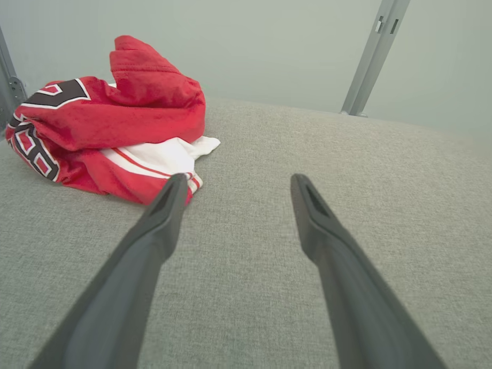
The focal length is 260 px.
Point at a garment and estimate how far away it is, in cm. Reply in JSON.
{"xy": [105, 137], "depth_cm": 22.4}
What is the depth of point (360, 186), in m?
0.26
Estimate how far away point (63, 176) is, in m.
0.22
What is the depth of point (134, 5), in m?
0.59
